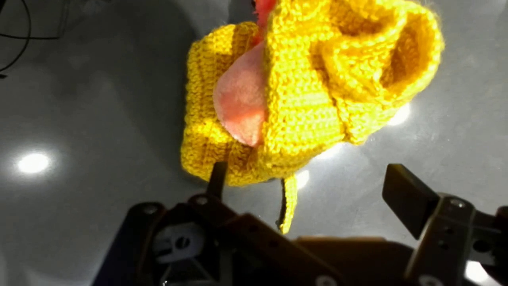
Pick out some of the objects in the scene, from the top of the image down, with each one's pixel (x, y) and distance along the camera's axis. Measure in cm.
yellow crocheted hat: [337, 71]; 17.8 cm
pink plush toy: [240, 103]; 20.2 cm

